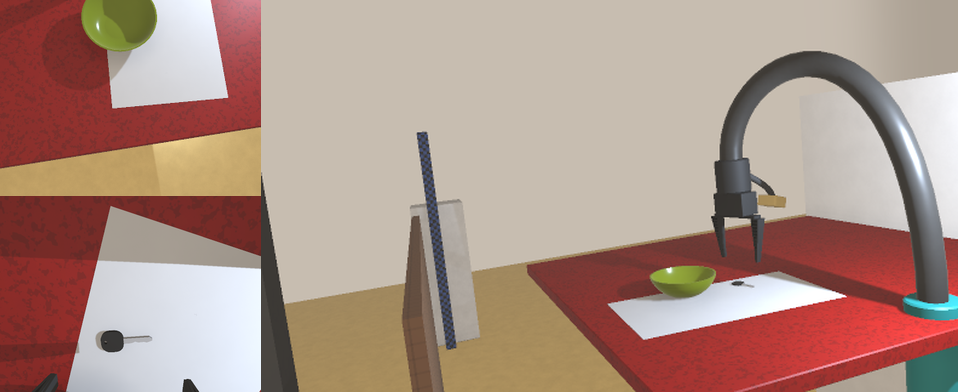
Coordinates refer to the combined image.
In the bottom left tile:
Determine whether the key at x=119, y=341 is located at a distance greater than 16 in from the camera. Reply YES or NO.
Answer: NO
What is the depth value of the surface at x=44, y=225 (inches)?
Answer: Maybe 5.7 in.
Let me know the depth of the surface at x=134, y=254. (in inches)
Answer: 5.9 in, roughly.
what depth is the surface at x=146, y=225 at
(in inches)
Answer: It's about 5.6 in away.
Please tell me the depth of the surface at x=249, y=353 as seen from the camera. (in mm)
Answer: That's 178 mm.
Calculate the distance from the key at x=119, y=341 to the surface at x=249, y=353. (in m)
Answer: approx 0.145 m
